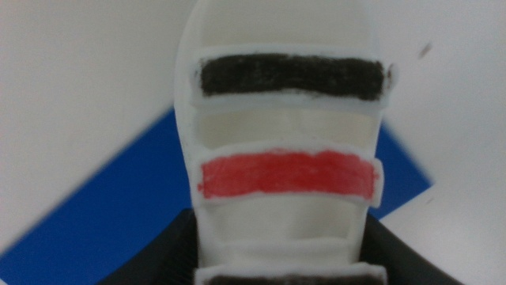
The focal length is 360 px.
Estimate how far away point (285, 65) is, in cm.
8.2
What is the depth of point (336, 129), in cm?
8.4
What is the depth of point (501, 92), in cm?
14.6
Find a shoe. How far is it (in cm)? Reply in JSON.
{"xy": [281, 142], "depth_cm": 8.2}
